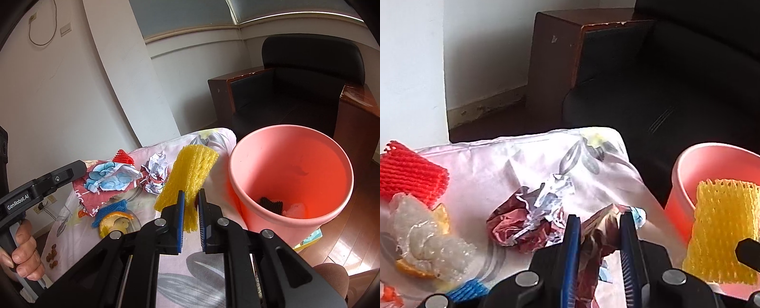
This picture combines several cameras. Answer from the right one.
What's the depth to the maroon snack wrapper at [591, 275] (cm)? Roughly 11.0 cm
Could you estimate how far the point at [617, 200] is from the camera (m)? Roughly 0.335 m
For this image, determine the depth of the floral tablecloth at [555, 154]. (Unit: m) Roughly 0.383 m
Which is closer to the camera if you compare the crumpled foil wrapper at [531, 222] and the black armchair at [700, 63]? The crumpled foil wrapper
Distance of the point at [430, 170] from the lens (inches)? Roughly 11.4 in
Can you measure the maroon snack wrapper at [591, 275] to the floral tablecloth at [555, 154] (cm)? Roughly 27.8 cm
